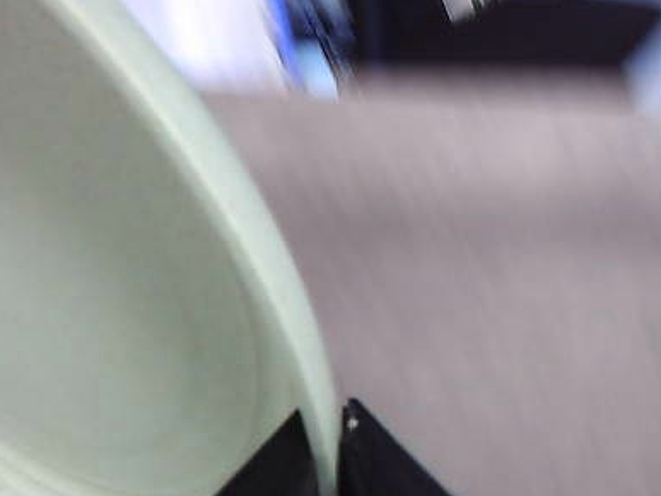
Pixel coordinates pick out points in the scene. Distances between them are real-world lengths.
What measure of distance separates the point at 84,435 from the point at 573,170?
542mm

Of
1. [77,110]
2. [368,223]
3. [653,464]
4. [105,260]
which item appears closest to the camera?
[77,110]

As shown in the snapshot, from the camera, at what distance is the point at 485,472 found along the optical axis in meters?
0.45

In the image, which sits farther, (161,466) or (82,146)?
(161,466)

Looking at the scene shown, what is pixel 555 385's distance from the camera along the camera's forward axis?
0.48 metres

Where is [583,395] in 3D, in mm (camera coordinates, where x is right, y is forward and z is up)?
(156, 477, -91)

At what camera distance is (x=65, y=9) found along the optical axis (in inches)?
3.85

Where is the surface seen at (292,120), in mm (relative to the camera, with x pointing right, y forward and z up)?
(-37, 758, 124)

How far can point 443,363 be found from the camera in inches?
20.13

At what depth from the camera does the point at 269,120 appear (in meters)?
0.77

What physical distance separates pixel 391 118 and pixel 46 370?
597 mm

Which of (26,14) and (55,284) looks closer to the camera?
(26,14)

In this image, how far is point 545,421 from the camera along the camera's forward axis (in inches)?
18.38

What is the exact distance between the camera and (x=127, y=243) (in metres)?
0.14

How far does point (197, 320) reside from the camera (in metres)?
0.14

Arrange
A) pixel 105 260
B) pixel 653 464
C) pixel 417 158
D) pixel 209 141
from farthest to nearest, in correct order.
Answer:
pixel 417 158
pixel 653 464
pixel 105 260
pixel 209 141

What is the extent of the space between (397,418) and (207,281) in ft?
1.23

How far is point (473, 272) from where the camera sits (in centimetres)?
57.0

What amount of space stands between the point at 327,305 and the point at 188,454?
0.41 m

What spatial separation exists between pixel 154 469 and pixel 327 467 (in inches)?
2.45

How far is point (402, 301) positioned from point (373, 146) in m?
0.20

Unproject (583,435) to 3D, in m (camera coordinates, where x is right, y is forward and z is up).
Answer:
(0.149, 0.456, -0.111)

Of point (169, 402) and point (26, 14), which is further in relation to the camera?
point (169, 402)
